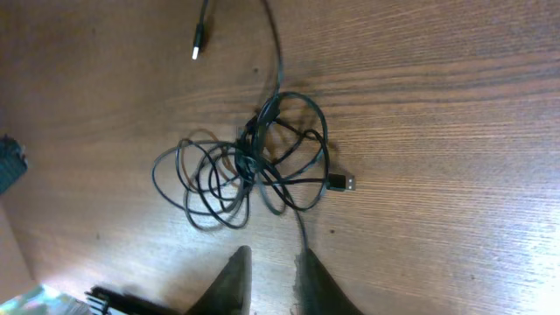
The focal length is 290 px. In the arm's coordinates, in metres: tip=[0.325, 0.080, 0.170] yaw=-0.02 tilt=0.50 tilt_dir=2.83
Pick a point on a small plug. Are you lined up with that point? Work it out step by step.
Small plug: pixel (199, 33)
Spot straight below the gripper: (374, 145)
Gap right in the picture ≈ -0.187 m
Gap up in the picture ≈ 0.099 m
Picture right, in the arm's axes = (cos(yaw), sin(yaw)) = (cos(-0.02), sin(-0.02)) = (1.000, -0.020)
Picture up, in the arm's axes = (-sin(yaw), cos(yaw)) = (0.020, 1.000)
Move = gap right × picture right + gap up × picture up = -0.187 × (1.000, -0.020) + 0.099 × (0.020, 1.000) = (-0.185, 0.103) m
Goal = tip + move = (0.325, 0.080) + (-0.185, 0.103) = (0.140, 0.183) m
Length of the move = √((-0.185)² + 0.103²) = 0.212 m
Lined up (within 0.02 m)? 0.212 ≥ 0.02, so no
